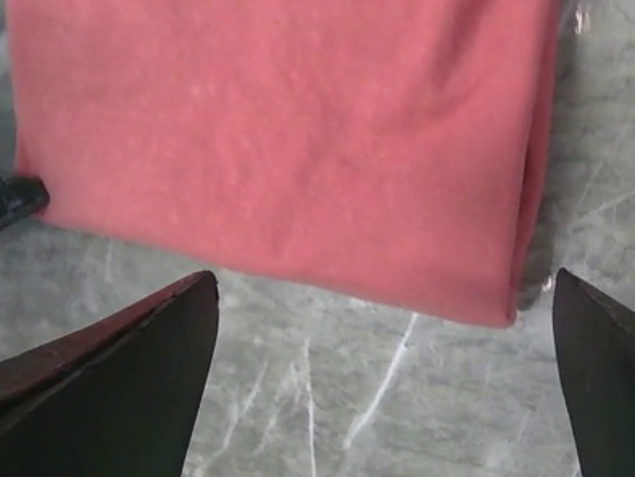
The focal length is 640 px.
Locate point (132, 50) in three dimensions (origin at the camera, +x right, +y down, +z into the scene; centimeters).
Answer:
(-7.4, -7.7, 26.6)

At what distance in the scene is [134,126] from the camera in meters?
0.272

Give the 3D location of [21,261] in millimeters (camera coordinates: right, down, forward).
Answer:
(-159, 12, 368)

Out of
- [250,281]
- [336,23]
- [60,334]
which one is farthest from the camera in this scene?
[60,334]

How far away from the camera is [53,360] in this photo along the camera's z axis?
0.327 feet

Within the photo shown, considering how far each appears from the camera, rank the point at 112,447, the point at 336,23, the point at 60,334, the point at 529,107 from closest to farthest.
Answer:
1. the point at 112,447
2. the point at 529,107
3. the point at 336,23
4. the point at 60,334

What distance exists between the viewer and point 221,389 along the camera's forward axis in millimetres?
304

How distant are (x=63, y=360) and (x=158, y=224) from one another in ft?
0.575

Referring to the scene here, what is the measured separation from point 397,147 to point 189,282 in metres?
0.100

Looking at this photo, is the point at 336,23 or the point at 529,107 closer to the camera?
the point at 529,107

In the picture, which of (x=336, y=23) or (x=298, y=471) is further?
(x=298, y=471)

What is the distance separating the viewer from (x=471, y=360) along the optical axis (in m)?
0.232

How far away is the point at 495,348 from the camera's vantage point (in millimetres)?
226

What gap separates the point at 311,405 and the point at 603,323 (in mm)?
188

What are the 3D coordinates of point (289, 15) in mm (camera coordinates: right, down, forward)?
(-10, -81, 229)

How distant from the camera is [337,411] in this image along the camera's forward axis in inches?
10.64

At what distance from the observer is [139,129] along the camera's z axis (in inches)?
10.67

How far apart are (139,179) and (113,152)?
1.8 centimetres

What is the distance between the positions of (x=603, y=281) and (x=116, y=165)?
0.658ft

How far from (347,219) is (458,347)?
2.49 inches

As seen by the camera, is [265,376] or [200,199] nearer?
[200,199]

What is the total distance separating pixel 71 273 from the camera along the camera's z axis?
347mm

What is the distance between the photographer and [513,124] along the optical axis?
0.622ft
